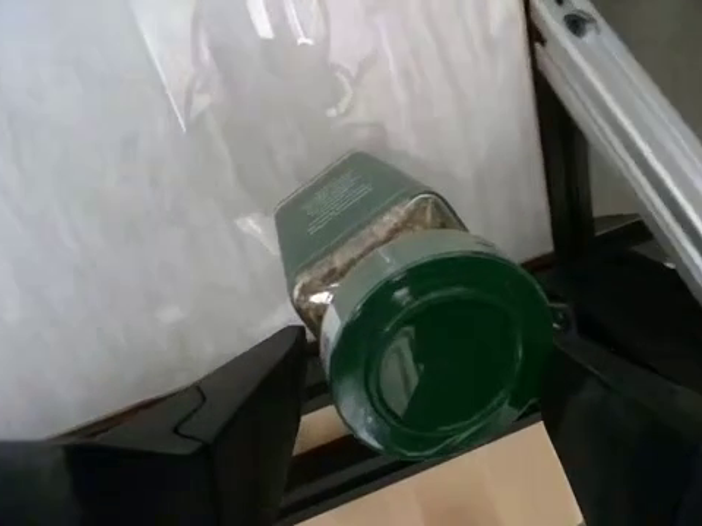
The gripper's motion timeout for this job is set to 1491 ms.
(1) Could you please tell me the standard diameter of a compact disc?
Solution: A standard compact disc is 120 millimetres in diameter.
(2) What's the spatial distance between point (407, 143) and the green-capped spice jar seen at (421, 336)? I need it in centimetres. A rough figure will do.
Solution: 12
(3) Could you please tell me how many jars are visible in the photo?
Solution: There is one jar visible in the photo.
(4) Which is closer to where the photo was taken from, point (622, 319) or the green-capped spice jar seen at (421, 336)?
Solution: green-capped spice jar seen at (421, 336)
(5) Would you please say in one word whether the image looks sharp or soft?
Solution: Soft
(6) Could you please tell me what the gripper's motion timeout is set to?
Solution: The gripper's motion timeout is set to 1491 ms.
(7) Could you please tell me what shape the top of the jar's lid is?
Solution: The top of the jar's lid is round.
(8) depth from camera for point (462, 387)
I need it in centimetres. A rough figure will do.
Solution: 9
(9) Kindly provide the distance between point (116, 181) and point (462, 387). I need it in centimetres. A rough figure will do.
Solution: 14
